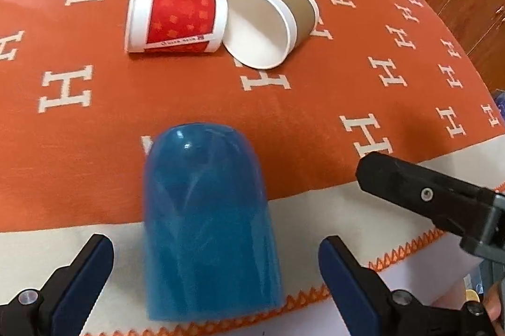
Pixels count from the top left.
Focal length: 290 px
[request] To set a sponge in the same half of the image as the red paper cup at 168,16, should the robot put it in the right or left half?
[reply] left
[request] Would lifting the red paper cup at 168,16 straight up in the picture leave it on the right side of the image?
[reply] no
